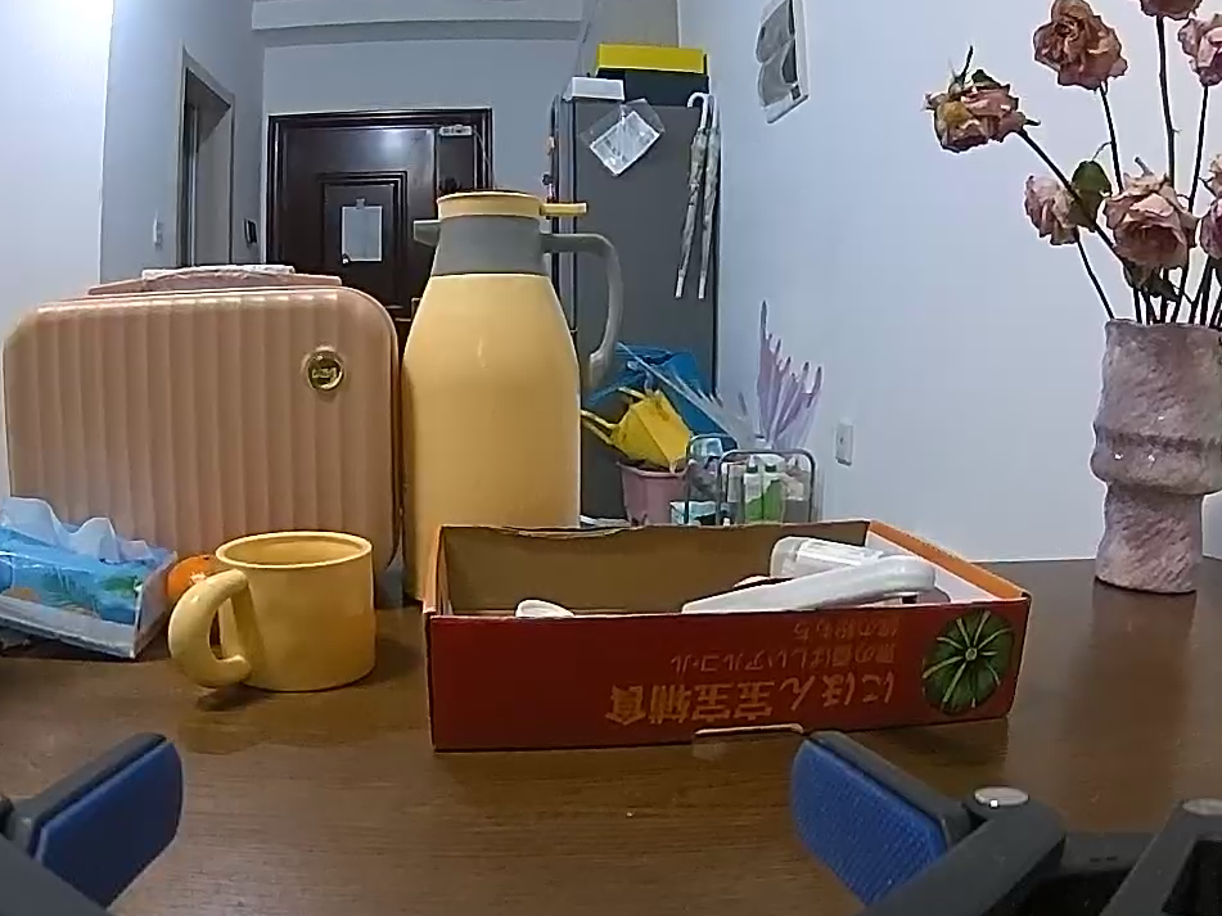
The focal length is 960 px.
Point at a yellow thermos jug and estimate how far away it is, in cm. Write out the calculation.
Pixel: (490, 369)
Edges: (495, 525), (525, 195)
Span in pixels = √((525 - 495)² + (525 - 195)²) = 331 px
Physical span ≈ 24.9 cm
Distance from the camera = focal length · physical span / span in pixels = 960 · 24.9 / 331 = 72.2 cm
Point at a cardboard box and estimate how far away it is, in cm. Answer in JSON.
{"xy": [646, 671], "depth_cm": 45.9}
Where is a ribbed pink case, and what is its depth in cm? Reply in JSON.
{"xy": [183, 416], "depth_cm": 67.7}
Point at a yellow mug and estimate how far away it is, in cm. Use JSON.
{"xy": [289, 596], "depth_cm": 53.3}
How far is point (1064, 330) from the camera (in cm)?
118.5
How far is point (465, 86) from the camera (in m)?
4.685
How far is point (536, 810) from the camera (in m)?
0.404
